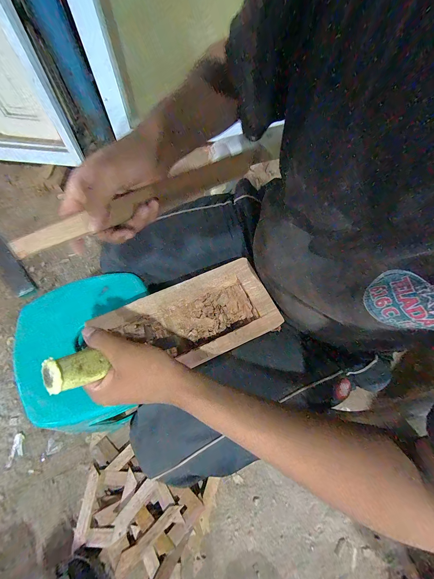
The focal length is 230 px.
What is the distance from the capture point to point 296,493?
2.347 ft

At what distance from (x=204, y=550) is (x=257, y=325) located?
29.81 inches

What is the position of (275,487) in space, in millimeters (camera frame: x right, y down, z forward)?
(186, 629, 725)

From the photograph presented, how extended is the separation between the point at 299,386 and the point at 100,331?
0.980 ft

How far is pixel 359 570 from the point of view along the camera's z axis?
0.678m

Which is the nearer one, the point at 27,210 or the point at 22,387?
the point at 22,387

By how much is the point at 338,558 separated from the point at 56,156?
1.983 metres

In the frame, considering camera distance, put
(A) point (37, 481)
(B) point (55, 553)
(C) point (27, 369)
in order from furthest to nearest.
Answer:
(A) point (37, 481), (B) point (55, 553), (C) point (27, 369)

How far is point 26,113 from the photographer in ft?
3.801

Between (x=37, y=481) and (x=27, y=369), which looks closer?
(x=27, y=369)

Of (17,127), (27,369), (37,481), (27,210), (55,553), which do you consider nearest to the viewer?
(27,369)

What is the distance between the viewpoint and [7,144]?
115.3 cm

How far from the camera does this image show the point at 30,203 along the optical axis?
44.65 inches

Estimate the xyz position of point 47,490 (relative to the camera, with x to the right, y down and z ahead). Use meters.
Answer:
(-0.527, 0.627, 0.709)

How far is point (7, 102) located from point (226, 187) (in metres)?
1.341

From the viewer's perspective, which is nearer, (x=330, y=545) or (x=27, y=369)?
(x=27, y=369)

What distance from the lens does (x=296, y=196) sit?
1.025 ft

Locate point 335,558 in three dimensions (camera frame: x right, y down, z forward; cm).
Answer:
(35.6, 80.4, 68.2)

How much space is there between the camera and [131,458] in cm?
73.6

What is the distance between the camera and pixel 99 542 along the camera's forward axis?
0.634 meters

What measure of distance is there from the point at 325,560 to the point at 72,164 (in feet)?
6.341

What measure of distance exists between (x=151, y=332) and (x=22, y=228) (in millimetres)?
1124

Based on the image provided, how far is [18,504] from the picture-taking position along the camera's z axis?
693 millimetres
